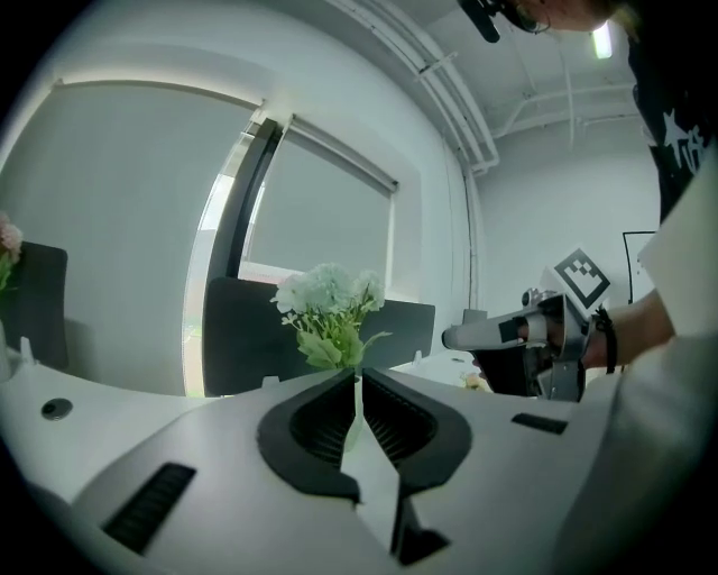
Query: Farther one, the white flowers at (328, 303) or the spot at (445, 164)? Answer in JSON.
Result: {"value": "spot at (445, 164)"}
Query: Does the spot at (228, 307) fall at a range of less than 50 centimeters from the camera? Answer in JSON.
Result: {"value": true}
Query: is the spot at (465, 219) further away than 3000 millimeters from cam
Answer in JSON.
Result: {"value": false}
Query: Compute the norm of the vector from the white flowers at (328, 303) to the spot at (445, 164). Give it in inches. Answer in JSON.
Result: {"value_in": 66.9}
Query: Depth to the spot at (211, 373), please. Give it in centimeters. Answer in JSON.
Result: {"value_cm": 23.5}
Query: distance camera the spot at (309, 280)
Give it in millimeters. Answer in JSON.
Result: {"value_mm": 204}
